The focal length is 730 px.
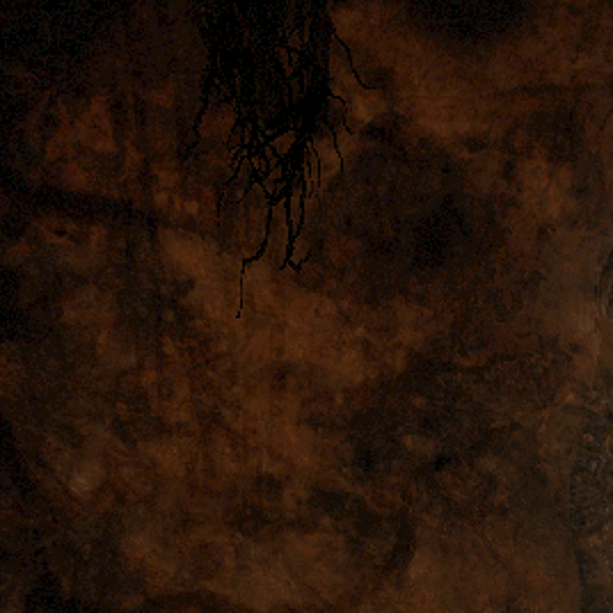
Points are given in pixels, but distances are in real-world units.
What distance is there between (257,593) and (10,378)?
4.14 feet

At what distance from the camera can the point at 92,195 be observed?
2.91 meters

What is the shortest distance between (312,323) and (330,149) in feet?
2.44

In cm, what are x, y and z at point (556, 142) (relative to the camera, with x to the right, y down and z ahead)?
(120, -76, 351)

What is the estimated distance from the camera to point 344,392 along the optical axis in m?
3.40

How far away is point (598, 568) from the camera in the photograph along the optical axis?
430 centimetres

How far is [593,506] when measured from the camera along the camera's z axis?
444 cm

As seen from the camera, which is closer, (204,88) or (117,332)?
(204,88)

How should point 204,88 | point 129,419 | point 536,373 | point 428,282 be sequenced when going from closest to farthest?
point 204,88 < point 129,419 < point 428,282 < point 536,373

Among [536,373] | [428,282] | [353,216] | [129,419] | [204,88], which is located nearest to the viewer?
[204,88]

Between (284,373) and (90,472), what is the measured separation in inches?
36.1

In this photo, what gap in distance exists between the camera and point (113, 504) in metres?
2.80

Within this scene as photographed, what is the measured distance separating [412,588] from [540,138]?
7.14 feet

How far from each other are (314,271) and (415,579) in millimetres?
1447

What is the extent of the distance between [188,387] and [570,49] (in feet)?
7.15

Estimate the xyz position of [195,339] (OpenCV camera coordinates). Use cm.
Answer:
(-45, 15, 312)

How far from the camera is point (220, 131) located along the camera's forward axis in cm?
299

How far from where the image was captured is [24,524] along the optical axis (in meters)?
2.54

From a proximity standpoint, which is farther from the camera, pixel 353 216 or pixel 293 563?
pixel 353 216

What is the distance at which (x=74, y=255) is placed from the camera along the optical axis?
2936 millimetres

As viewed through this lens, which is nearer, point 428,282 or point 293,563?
point 293,563

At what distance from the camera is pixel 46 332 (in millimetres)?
2896

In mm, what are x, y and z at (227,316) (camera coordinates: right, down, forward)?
(-321, 58, 3166)
